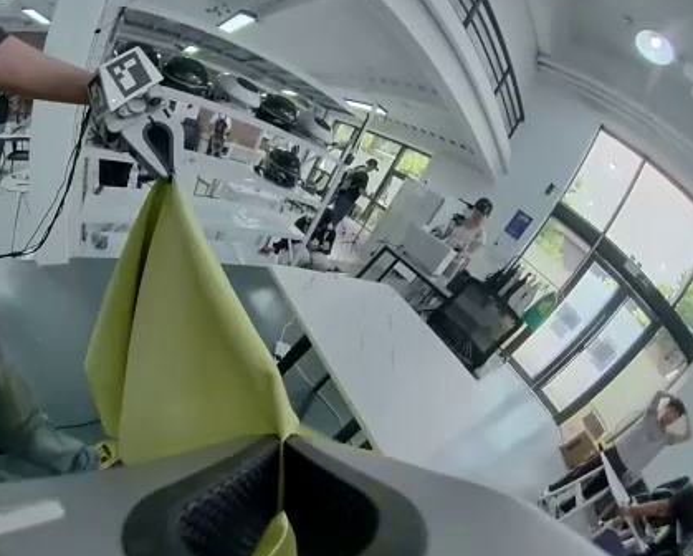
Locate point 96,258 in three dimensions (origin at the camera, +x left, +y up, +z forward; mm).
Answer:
(1697, 199, 1217)

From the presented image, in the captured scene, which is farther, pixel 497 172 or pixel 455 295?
pixel 497 172

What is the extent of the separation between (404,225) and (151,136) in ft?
16.592

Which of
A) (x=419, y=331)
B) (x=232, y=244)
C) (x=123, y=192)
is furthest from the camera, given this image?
(x=232, y=244)

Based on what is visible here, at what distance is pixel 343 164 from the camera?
2189mm

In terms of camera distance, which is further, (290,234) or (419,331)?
(290,234)

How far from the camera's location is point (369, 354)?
73.2 cm

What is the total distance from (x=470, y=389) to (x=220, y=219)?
2.064 meters

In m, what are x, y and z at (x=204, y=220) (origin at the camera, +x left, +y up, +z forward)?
(1.106, 0.489, 1.791)

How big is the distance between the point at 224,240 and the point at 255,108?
1.675 m

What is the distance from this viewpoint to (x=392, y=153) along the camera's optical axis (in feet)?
19.176

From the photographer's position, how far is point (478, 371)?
1.337 m

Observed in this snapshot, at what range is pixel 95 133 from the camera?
0.965m

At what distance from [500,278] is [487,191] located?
5.174 ft

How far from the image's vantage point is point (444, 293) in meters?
2.048

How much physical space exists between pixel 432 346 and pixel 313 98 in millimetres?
2320

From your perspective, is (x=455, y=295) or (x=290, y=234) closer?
(x=455, y=295)

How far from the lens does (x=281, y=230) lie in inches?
91.54

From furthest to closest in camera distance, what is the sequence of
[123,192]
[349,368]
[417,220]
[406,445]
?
[417,220]
[123,192]
[349,368]
[406,445]

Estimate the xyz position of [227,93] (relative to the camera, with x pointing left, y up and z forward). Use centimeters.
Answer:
(71.1, 126.4, 138.5)

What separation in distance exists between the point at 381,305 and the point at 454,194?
14.920ft

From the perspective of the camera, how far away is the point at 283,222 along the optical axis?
255.5 centimetres

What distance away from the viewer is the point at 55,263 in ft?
3.182
